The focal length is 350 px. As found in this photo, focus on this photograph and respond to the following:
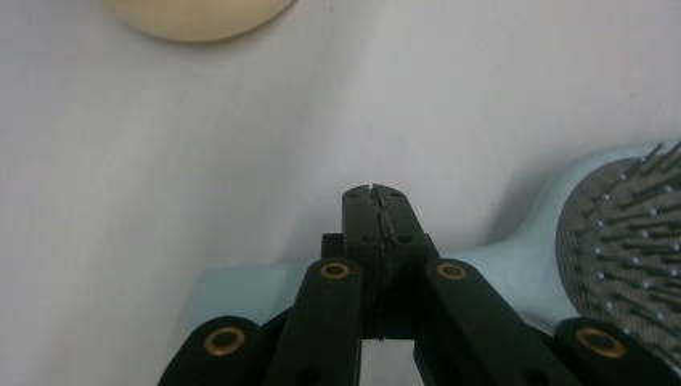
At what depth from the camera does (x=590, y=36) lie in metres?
0.142

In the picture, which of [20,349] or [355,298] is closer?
[355,298]

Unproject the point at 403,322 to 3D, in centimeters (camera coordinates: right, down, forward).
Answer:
(1.4, 2.9, 7.9)

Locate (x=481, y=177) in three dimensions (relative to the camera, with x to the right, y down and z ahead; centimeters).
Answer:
(5.3, -0.6, 13.2)

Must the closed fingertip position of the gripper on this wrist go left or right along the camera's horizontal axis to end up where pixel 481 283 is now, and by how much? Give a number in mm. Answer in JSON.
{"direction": "right", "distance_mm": 18}

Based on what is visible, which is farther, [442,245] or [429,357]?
[442,245]

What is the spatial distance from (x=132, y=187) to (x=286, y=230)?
0.065m

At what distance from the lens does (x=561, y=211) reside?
10.1 cm

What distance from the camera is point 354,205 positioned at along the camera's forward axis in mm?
94

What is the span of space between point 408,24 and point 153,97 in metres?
0.112

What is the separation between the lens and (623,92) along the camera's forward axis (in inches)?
5.39

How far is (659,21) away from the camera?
14.2 centimetres

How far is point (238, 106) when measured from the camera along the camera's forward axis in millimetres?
144

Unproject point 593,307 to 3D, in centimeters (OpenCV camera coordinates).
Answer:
(6.9, 3.1, 9.4)

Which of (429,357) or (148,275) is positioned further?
(148,275)

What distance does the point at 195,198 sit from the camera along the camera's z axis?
136 millimetres

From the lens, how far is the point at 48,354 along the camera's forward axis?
12.7 cm

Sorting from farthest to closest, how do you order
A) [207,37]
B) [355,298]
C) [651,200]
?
[207,37]
[651,200]
[355,298]

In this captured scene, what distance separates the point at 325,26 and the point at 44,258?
0.480ft

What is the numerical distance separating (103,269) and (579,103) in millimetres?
196

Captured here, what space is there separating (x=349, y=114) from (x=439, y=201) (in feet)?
0.161

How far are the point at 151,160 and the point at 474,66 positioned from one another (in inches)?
5.39

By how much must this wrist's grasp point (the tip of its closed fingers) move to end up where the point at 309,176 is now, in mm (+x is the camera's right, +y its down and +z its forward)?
(-22, -14, 22)

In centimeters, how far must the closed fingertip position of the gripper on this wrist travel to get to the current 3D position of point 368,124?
4.3

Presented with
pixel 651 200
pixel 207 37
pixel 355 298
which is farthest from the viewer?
pixel 207 37

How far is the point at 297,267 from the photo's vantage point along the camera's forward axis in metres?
0.109

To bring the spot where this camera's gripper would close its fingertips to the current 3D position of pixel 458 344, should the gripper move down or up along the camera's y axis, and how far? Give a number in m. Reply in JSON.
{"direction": "down", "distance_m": 0.017}
